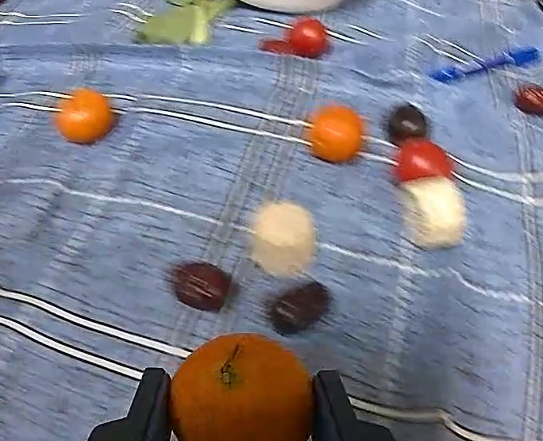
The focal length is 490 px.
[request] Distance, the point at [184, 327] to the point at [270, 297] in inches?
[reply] about 1.5 inches
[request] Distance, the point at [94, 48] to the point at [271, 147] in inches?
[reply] about 6.5 inches
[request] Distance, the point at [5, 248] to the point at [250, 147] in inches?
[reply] about 5.6 inches
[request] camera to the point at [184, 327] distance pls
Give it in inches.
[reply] about 7.7 inches
